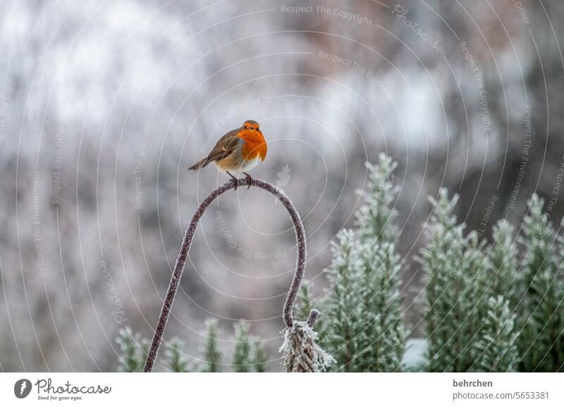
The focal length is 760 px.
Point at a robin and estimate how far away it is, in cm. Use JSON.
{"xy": [237, 151], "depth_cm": 117.2}
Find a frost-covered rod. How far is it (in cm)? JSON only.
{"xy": [187, 248], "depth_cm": 107.2}
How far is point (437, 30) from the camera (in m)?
1.648
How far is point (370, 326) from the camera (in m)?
1.317
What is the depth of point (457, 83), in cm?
165.8
